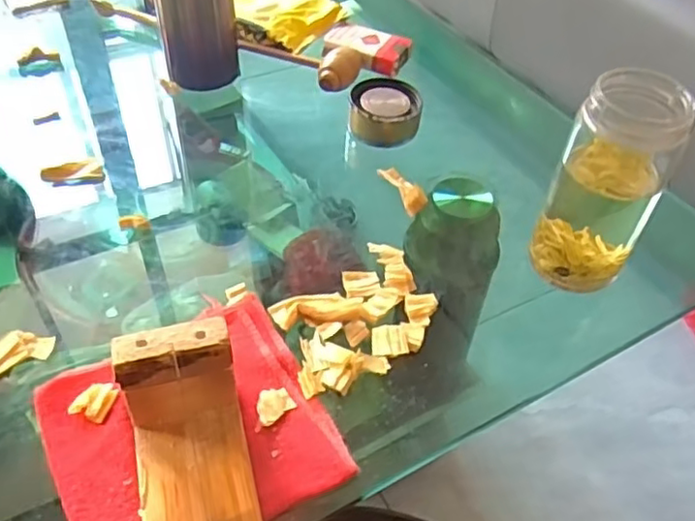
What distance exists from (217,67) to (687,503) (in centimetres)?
78.7

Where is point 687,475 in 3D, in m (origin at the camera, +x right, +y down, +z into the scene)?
(0.457, 0.289, 0.849)

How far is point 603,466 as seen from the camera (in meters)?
0.85

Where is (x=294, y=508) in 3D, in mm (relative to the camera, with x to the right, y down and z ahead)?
(-30, 141, 360)

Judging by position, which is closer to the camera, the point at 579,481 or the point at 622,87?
the point at 622,87

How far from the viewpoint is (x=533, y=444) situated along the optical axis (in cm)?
85.6

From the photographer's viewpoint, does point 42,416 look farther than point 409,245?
No

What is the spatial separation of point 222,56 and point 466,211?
11.43 inches

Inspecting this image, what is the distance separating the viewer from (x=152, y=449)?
14.11 inches

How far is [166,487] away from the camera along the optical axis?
1.130 feet

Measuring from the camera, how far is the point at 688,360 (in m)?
0.96

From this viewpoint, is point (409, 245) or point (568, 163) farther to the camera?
point (409, 245)

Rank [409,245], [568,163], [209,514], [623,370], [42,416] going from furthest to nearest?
[623,370]
[409,245]
[568,163]
[42,416]
[209,514]

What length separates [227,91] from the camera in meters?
0.88

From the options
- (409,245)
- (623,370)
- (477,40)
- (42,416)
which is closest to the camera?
(42,416)

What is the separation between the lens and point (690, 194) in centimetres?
85.4

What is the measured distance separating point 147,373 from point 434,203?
0.31 metres

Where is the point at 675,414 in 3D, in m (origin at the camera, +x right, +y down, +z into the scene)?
(0.465, 0.219, 0.897)

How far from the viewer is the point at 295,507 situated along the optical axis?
0.36 metres

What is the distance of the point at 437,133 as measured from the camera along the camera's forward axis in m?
1.35

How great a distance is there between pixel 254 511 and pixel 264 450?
46 mm

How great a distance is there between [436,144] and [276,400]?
1.05m

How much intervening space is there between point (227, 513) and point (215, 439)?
0.143 feet
